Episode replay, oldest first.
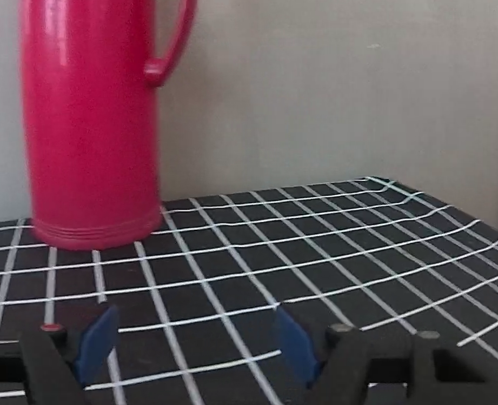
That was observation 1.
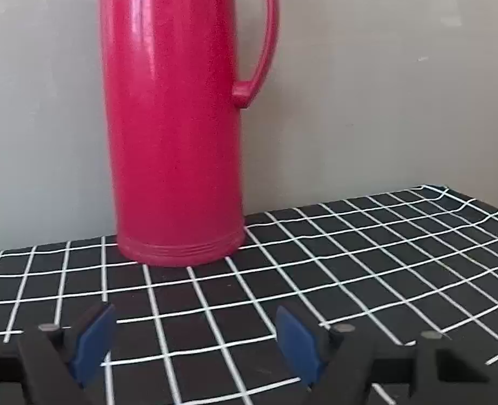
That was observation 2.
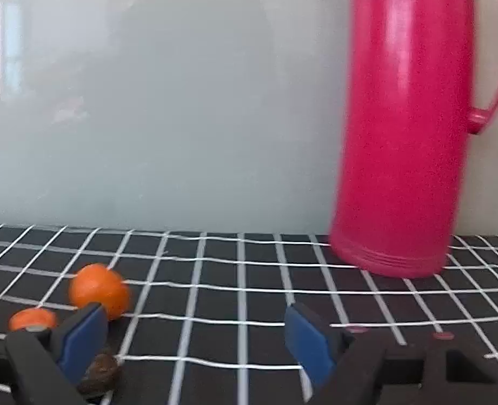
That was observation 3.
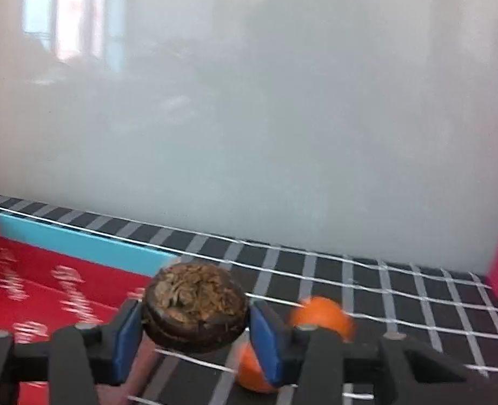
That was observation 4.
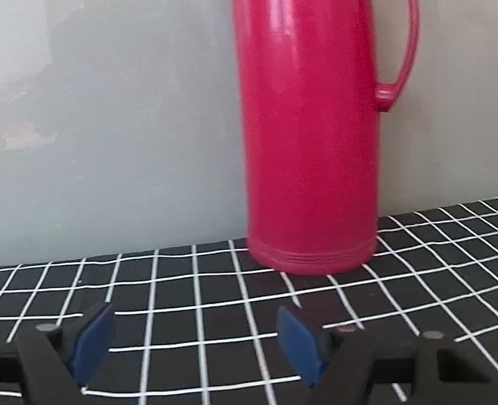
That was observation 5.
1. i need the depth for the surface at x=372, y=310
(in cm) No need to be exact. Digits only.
30
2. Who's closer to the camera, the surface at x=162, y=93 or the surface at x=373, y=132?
surface at x=373, y=132
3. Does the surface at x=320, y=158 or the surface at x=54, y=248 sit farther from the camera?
surface at x=54, y=248
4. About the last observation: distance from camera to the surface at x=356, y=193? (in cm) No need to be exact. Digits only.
34
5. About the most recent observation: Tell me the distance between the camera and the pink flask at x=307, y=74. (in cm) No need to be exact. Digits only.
31
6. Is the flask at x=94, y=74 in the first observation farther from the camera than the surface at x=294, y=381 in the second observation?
yes
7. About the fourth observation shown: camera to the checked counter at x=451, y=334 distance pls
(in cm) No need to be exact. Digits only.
30
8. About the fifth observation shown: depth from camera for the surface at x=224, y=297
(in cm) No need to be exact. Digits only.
32
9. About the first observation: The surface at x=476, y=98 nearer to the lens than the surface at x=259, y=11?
no
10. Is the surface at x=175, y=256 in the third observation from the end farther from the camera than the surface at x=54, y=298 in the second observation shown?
yes
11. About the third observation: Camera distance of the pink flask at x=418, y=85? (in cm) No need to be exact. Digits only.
32
